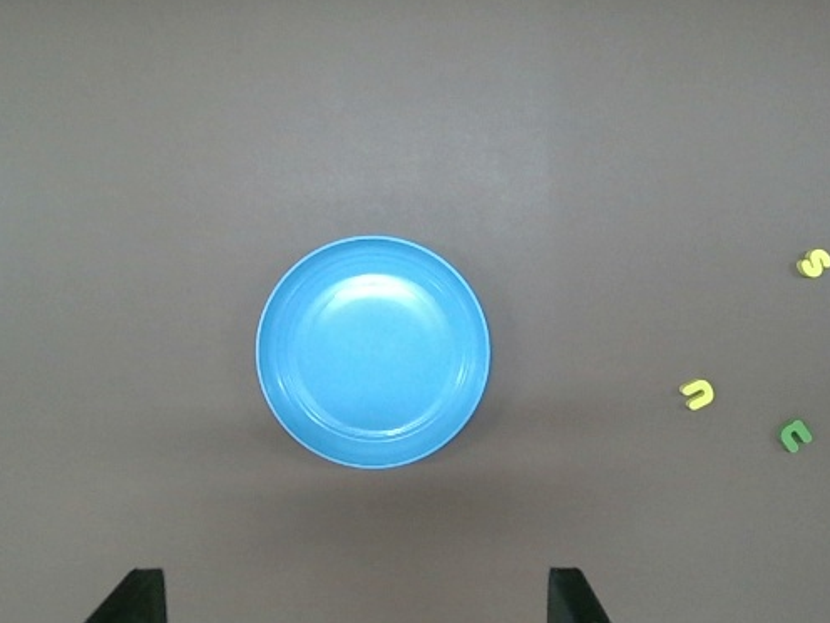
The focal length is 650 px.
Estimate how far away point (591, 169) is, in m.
0.555
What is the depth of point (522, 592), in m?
0.589
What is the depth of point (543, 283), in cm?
56.5
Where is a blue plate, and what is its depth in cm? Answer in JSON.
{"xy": [374, 350], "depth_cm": 56.7}
